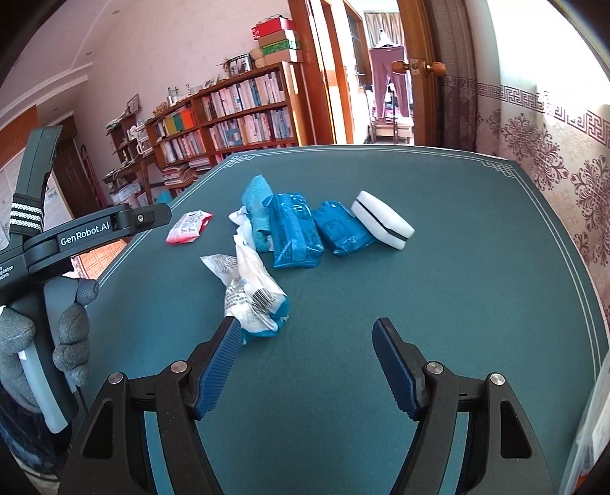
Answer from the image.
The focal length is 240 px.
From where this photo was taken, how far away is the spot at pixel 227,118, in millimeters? 1404 mm
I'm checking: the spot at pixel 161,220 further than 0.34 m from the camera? No
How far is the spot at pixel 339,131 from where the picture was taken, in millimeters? 1474 mm
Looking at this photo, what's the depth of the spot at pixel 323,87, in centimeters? 118.3 cm
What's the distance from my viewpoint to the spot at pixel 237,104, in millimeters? 1314 mm
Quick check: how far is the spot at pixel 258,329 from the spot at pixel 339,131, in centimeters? 163.1 cm
